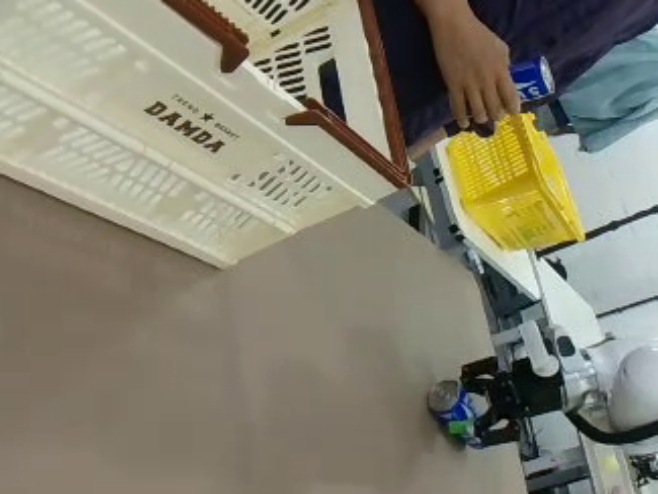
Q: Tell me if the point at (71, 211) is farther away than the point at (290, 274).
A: No
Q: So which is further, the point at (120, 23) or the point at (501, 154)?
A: point at (501, 154)
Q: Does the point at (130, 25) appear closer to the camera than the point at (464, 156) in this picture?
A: Yes
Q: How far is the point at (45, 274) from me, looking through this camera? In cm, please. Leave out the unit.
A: 51.7
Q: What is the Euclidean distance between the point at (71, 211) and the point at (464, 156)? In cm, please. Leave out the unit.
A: 128.9
